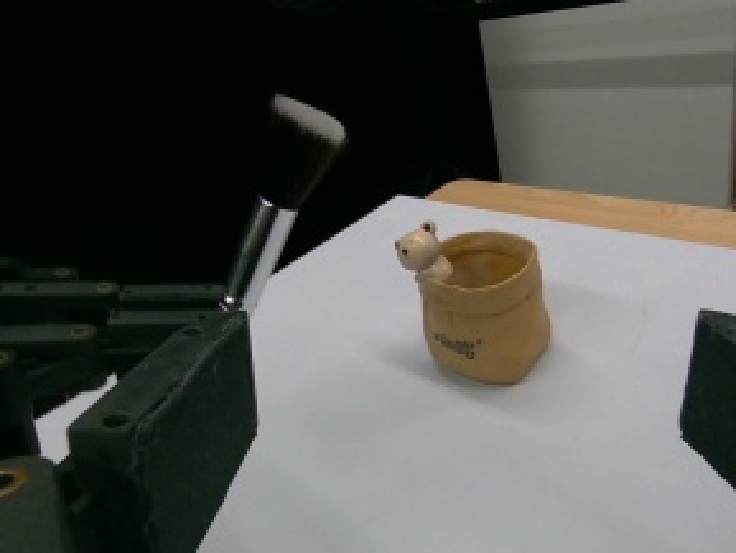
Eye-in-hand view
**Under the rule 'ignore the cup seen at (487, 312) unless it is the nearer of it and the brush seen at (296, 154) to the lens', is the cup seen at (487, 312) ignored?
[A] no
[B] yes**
B

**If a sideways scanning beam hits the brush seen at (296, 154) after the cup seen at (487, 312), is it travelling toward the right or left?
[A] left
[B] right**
A

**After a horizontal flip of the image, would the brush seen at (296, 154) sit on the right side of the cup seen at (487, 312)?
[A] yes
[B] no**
A

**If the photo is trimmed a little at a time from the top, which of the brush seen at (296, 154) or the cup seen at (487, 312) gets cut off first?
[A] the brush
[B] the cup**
A

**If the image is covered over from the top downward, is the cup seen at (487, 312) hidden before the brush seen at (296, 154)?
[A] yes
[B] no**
B

